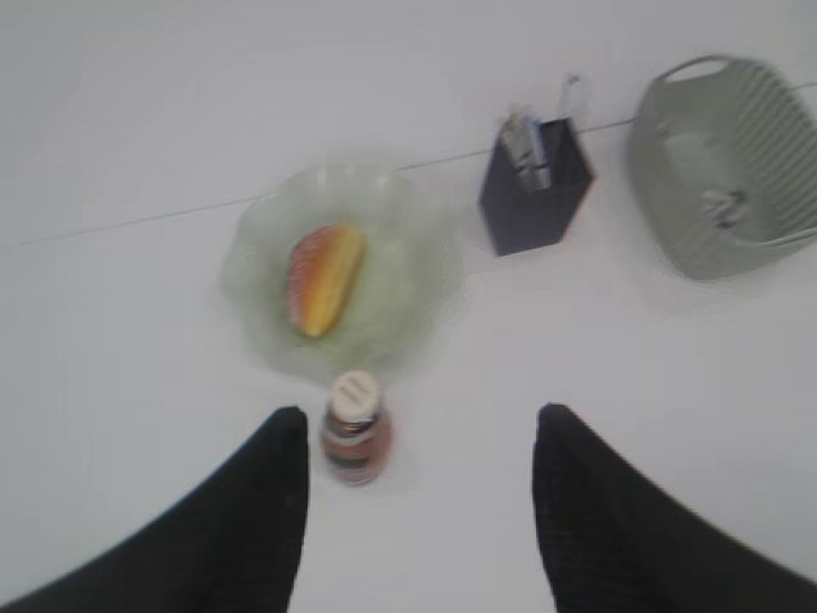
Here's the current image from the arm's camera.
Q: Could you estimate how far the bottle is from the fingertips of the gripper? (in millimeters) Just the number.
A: 323
